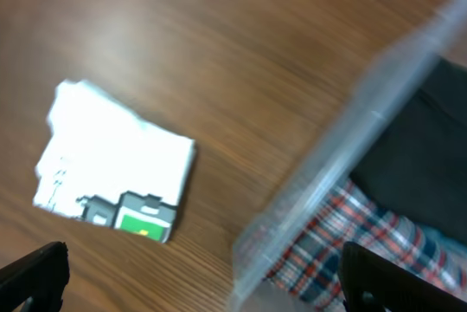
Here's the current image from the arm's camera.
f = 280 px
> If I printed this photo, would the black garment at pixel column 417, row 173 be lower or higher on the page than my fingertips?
Higher.
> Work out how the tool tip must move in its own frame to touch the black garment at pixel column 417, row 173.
219 millimeters to the right / 70 millimeters down / 181 millimeters forward.
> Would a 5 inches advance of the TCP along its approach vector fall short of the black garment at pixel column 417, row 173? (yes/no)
Yes.
